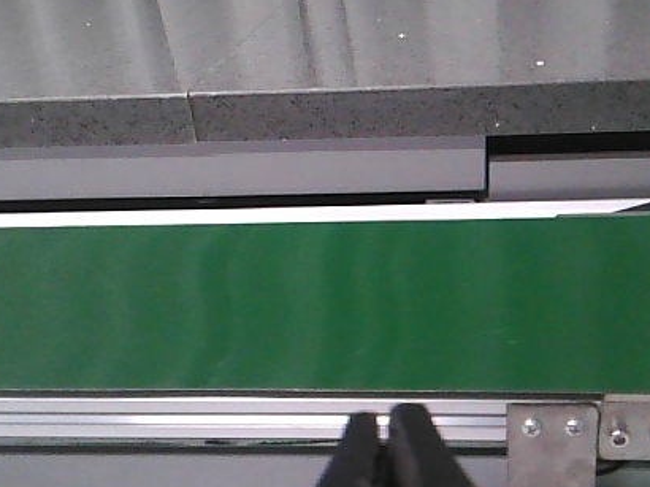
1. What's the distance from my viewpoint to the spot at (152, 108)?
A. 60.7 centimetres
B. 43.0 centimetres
A. 60.7 centimetres
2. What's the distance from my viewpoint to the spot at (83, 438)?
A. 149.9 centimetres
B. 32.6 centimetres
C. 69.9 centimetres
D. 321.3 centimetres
B. 32.6 centimetres
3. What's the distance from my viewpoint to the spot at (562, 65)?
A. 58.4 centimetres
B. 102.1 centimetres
A. 58.4 centimetres
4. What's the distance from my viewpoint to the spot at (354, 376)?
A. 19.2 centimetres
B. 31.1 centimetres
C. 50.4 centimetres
B. 31.1 centimetres
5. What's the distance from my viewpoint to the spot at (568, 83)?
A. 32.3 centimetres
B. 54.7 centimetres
B. 54.7 centimetres
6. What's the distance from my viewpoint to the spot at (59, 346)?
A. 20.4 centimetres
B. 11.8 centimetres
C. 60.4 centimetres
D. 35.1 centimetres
D. 35.1 centimetres
